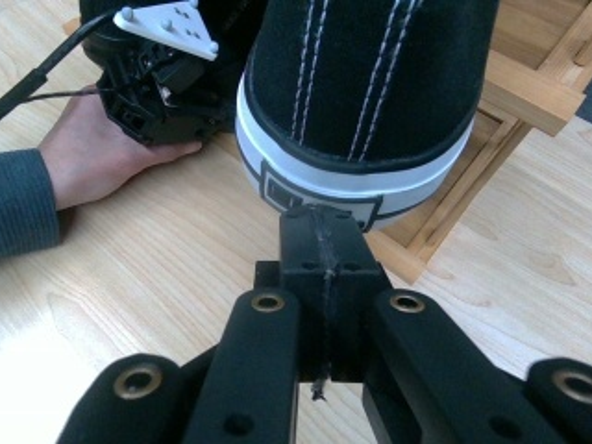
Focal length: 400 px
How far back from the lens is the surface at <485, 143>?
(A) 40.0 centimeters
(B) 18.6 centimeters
A
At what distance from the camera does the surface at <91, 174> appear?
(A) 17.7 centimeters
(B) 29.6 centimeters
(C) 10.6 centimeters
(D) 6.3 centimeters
B
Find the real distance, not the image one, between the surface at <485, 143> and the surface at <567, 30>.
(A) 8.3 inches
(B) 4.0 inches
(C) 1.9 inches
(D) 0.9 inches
A
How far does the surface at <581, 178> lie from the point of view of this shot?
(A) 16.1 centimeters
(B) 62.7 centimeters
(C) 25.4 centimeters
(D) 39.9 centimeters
D
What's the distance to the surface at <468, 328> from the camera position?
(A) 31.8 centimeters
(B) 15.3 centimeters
A
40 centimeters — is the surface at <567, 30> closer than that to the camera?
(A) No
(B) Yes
B
